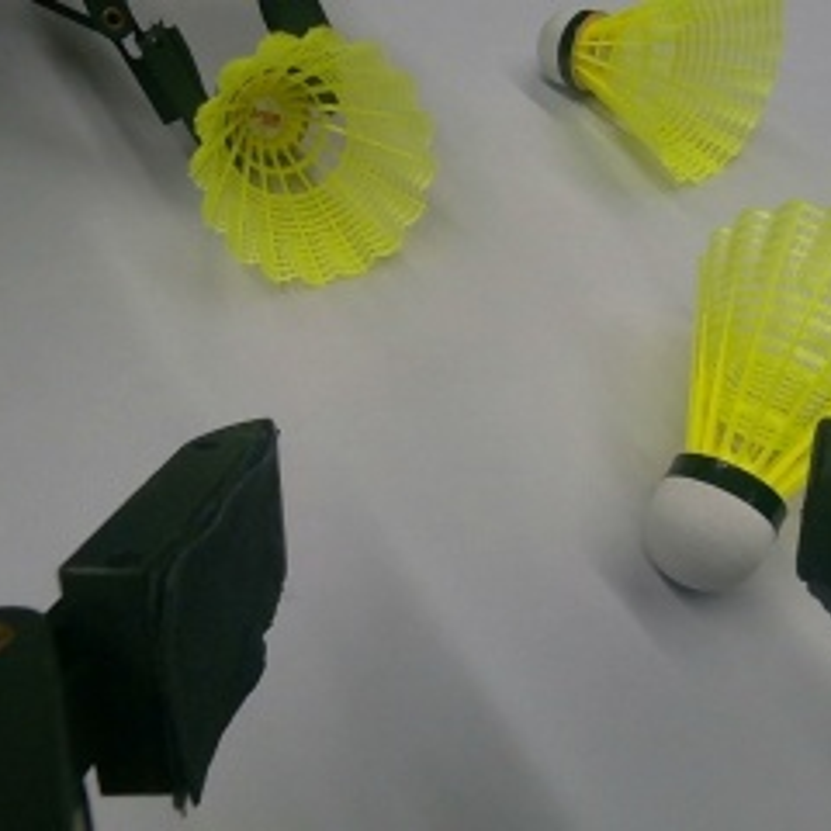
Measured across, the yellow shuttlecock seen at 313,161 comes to 0.063 metres.
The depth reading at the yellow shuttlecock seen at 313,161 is 0.220 metres.
